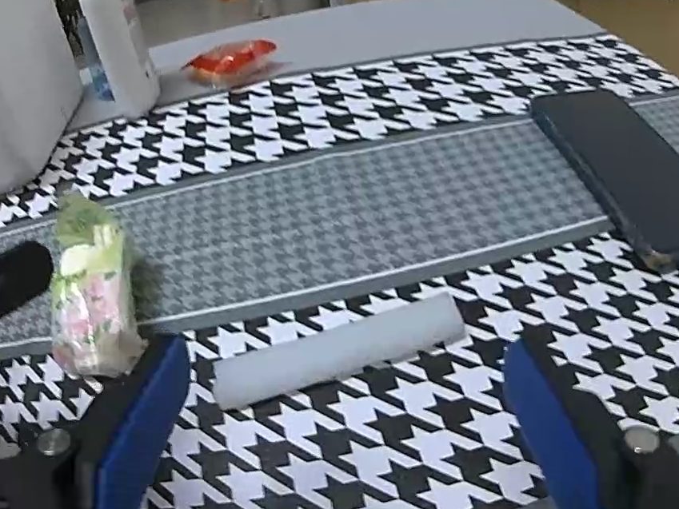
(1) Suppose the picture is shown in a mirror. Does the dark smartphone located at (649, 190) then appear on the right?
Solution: no
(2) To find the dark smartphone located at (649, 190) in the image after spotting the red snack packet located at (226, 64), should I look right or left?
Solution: right
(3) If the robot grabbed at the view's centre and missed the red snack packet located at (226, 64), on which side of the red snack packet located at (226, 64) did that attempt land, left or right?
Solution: right
